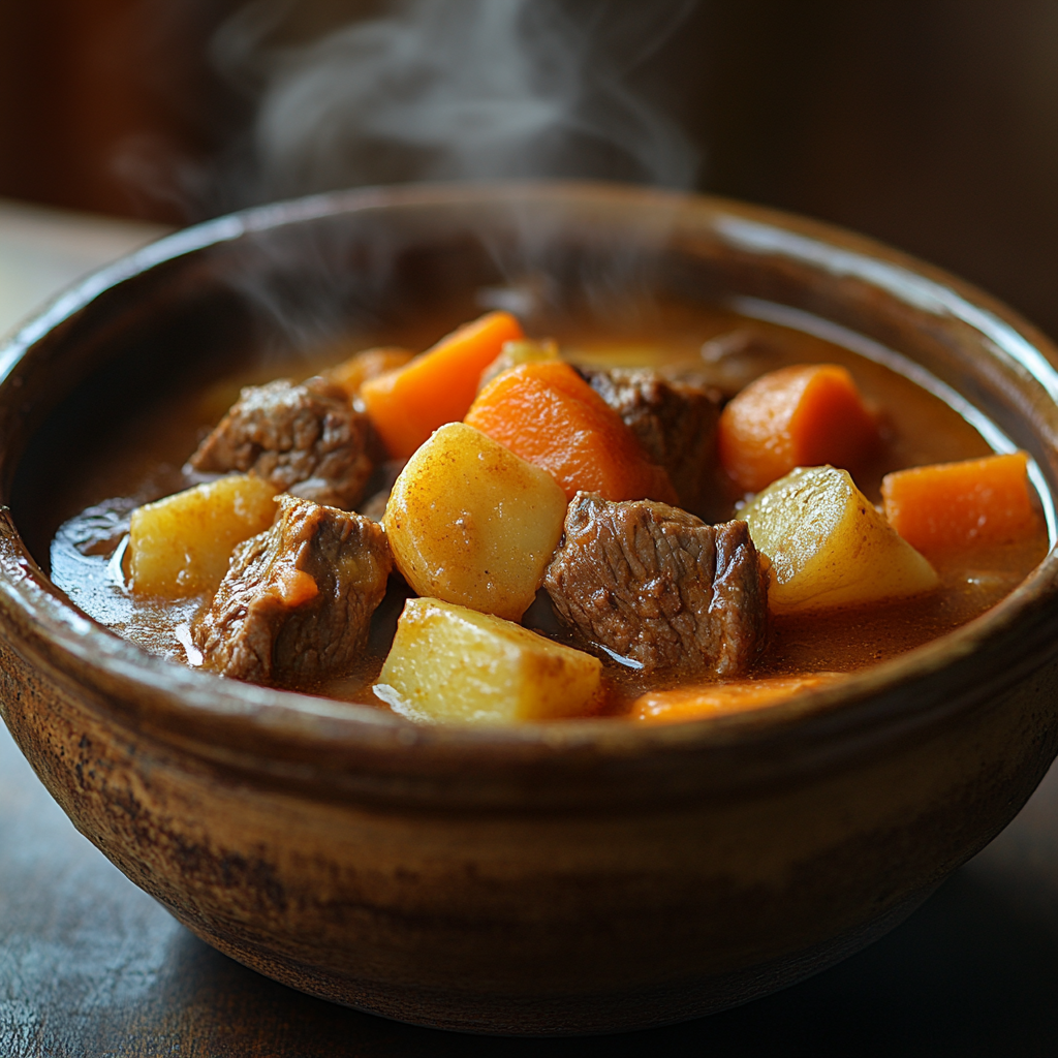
Give me the depth of the potato chunk @ column 481, row 668. Tell me briefly.
27.2 cm or so.
How far does the beef chunk @ column 660, row 585 lie from the point of view of this shot? Tell me briefly.
It's 29.4 cm away.
Which one is deeper in the image, the orange carrot piece @ column 721, row 697 or the point at column 1039, row 869? Tell me briefly.
The point at column 1039, row 869, by depth.
